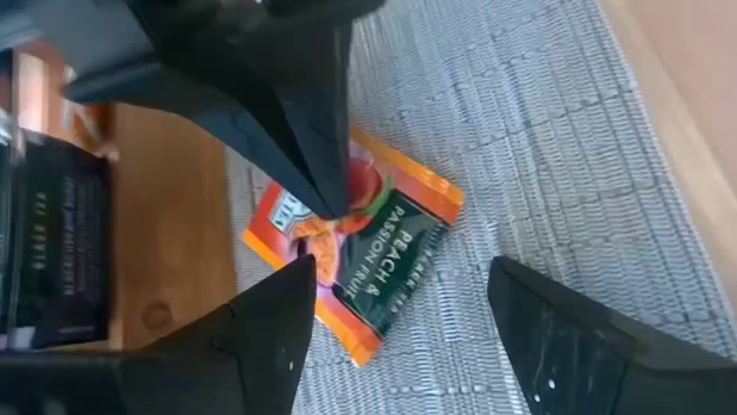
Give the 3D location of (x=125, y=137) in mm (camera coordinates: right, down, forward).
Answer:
(-86, -25, 137)

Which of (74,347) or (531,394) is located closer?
(531,394)

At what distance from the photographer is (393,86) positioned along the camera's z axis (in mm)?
133

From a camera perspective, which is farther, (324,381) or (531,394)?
(324,381)

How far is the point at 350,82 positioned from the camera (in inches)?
5.67

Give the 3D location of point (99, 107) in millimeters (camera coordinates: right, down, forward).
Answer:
(-95, -35, 136)

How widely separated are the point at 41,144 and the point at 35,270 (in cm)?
3.8

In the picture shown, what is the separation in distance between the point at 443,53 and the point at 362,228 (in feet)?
0.203

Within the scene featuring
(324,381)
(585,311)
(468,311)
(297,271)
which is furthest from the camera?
(324,381)

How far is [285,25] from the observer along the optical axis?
0.081m

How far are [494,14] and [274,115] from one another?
71 mm

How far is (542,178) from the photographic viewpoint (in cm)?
10.4

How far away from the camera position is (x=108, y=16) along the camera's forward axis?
7.5cm

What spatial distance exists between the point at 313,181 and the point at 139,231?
6.6 cm

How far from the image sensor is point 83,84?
0.087 metres

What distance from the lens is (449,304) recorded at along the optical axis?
0.382 feet

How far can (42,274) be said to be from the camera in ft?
0.363

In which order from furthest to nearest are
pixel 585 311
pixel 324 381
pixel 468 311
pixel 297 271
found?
pixel 324 381, pixel 468 311, pixel 297 271, pixel 585 311

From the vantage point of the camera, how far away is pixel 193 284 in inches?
5.76

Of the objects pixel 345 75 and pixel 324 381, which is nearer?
pixel 345 75

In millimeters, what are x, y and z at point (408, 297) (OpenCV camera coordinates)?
(13, 28, 122)

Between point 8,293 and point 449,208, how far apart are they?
0.123m

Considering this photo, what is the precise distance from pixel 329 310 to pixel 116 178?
3.37 inches
